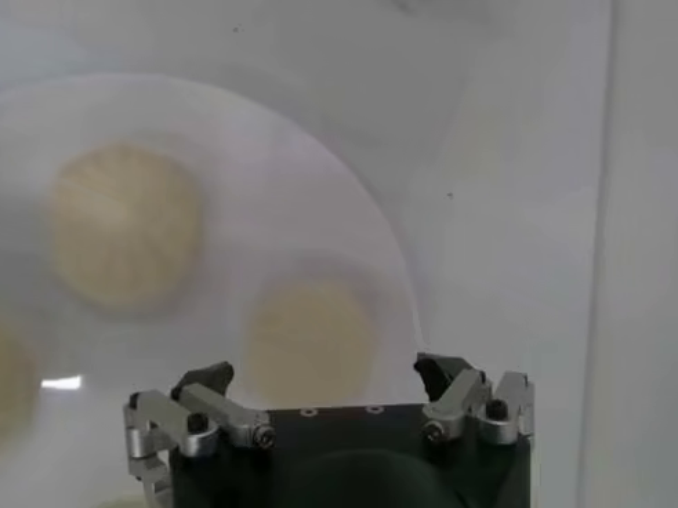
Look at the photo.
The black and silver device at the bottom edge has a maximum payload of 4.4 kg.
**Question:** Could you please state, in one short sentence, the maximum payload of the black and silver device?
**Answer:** Its maximum payload is 4.4 kg.

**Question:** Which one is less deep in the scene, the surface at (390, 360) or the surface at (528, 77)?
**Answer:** the surface at (390, 360)

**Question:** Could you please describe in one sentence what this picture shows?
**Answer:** A gripper with metal fingers is positioned above a pale surface, where several blurry, round, cream-coloured objects sit on and around a large white disc.

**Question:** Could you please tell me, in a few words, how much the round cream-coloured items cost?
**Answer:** Sorry, the photo can't tell.

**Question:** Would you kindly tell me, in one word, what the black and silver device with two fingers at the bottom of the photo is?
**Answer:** Gripper

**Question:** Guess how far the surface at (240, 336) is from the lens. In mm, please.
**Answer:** roughly 270 mm

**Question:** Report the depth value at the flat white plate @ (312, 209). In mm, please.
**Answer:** roughly 286 mm

